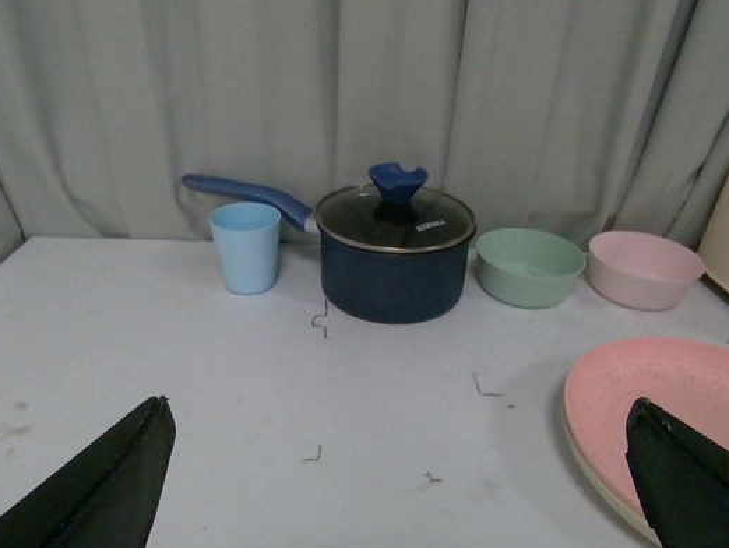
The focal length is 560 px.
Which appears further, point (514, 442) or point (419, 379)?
point (419, 379)

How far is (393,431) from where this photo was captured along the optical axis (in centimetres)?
44.8

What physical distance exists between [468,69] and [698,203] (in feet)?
1.10

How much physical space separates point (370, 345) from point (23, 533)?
486 millimetres

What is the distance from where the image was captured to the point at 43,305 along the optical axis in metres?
0.58

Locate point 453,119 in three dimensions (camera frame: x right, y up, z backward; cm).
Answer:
(9.6, 16.8, -61.6)

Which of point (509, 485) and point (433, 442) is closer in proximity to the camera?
point (509, 485)

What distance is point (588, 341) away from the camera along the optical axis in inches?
22.39

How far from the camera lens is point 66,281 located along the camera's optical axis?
0.62m

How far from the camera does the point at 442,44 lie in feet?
1.87

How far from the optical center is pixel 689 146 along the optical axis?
0.64 meters

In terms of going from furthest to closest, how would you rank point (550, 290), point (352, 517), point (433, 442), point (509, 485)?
point (550, 290)
point (433, 442)
point (509, 485)
point (352, 517)

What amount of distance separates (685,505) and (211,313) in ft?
1.76

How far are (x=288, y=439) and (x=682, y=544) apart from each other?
1.229 ft

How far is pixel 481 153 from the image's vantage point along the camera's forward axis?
0.64 meters

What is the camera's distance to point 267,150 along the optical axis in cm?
63.2

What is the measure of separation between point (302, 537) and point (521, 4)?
0.51 metres

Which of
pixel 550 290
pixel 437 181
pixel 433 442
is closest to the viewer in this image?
pixel 433 442

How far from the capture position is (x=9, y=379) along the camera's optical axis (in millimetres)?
484

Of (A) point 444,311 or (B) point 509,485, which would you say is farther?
(A) point 444,311

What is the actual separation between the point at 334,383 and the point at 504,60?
36.5 cm

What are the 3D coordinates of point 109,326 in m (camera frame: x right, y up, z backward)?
(-0.260, -0.053, -0.555)

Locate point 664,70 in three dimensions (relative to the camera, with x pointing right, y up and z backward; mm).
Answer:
(318, 216, -609)
